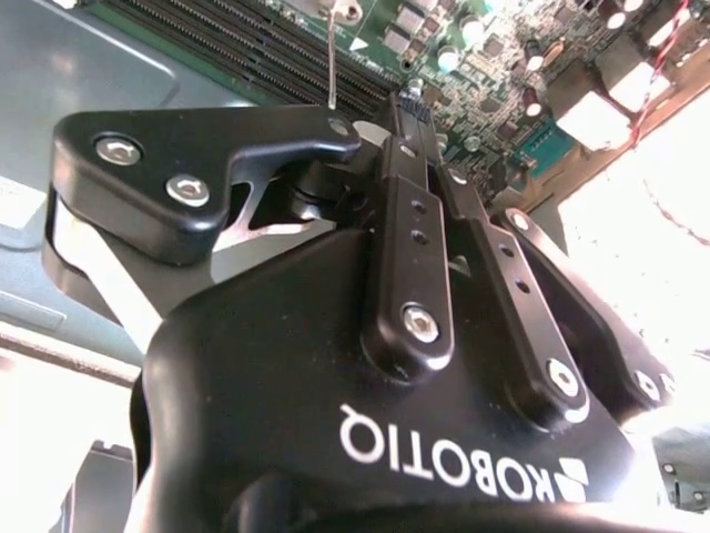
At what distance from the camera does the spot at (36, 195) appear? 148 mm
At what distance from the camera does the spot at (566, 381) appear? 68 mm
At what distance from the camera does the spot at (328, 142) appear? 102 mm
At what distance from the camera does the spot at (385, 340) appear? 60 mm
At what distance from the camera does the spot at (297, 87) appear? 211 mm
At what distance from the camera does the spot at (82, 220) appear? 72 mm
